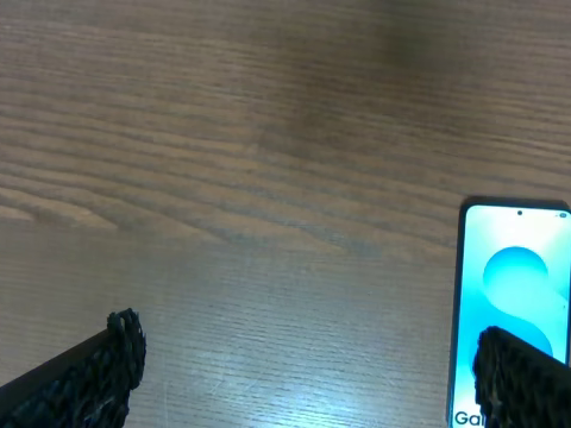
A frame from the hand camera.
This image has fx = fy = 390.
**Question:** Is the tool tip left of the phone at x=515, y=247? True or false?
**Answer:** True

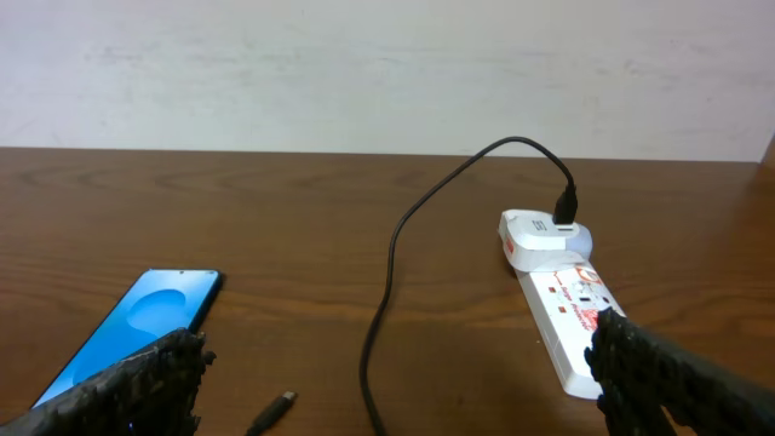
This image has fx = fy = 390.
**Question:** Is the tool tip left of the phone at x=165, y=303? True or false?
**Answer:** False

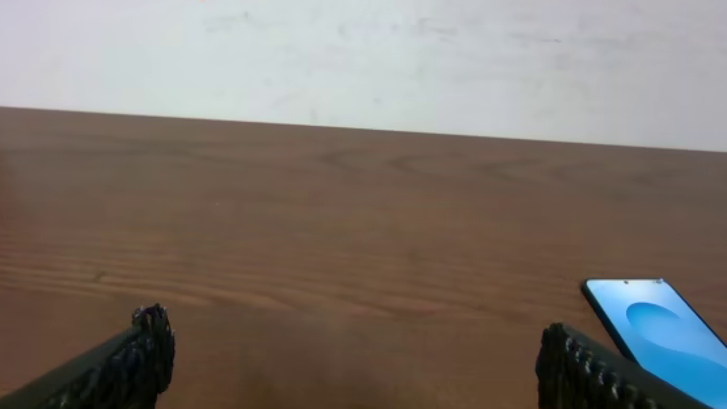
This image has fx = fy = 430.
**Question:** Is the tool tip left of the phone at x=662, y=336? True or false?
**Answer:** True

